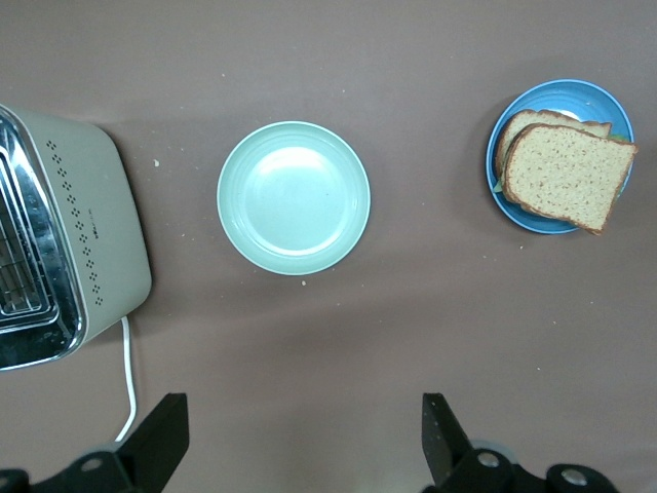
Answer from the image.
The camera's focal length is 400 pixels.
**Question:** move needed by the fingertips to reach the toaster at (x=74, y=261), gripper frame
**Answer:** 0.235m to the left, 0.033m up and 0.215m forward in the gripper frame.

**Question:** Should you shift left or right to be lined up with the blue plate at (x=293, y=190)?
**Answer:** Left.

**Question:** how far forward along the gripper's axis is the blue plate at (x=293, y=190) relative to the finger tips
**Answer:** 0.379m in the pointing direction.

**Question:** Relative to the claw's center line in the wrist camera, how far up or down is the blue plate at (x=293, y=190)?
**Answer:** 0.110m up relative to the gripper axis.

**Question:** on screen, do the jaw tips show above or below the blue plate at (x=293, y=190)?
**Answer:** In the shot, the jaw tips are below the blue plate at (x=293, y=190).

